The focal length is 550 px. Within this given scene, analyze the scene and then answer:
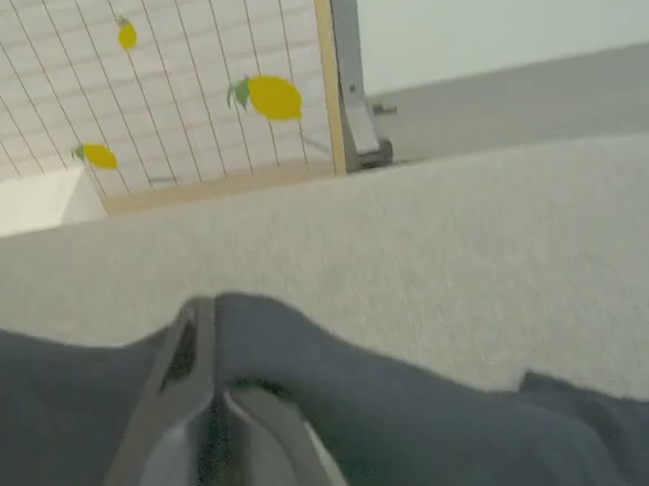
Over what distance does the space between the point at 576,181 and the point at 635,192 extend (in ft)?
0.114

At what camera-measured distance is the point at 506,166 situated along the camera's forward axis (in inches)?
17.84

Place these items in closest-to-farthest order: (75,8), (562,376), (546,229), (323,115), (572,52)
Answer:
1. (562,376)
2. (546,229)
3. (75,8)
4. (323,115)
5. (572,52)

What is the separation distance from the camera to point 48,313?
370 millimetres

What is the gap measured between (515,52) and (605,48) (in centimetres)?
15.3

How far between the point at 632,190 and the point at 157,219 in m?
0.343

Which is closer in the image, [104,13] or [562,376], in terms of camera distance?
[562,376]

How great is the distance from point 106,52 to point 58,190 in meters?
0.265

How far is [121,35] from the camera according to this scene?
823 millimetres

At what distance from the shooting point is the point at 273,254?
39.7 centimetres

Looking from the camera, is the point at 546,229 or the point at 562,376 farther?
the point at 546,229

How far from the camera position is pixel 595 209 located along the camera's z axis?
15.91 inches

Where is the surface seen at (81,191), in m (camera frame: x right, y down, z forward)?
(-0.444, -0.097, 0.949)

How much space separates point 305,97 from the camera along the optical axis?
92.4cm

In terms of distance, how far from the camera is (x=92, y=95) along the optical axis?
0.883 m

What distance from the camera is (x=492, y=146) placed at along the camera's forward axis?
1084 millimetres

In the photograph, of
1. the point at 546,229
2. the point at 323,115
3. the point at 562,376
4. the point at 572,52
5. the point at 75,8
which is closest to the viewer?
the point at 562,376

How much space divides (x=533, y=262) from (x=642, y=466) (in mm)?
145

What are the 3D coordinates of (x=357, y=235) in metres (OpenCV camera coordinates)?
(0.022, -0.005, 0.403)

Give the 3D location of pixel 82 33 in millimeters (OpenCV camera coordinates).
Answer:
(-377, -334, 813)

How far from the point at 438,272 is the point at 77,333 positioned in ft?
0.790

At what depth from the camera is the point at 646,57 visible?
1.155m

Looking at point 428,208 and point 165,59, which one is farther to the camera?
point 165,59
